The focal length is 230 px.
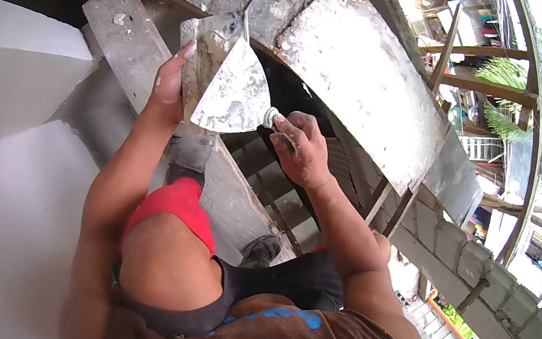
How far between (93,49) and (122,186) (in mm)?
478

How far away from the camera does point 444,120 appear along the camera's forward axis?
75.6cm

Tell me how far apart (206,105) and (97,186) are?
211 millimetres

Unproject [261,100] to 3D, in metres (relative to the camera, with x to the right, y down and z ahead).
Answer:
(-0.014, -0.105, 0.344)

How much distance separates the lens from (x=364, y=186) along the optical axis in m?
2.052

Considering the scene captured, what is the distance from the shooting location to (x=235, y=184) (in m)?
0.664

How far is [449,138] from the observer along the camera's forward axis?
78.8 cm

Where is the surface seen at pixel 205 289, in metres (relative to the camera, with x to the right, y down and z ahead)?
(-0.059, 0.113, 0.190)

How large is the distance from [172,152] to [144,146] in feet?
0.771

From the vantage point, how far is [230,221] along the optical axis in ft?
2.303

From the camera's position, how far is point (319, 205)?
0.419m

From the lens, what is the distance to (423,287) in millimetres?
2846

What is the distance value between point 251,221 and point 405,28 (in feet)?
3.131

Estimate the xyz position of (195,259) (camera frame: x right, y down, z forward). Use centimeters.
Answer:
(-7.2, 8.8, 20.4)

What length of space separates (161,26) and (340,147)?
1.725m

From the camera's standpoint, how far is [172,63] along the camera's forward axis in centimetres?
29.7

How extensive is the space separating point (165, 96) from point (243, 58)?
129mm

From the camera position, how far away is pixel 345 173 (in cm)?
204.5
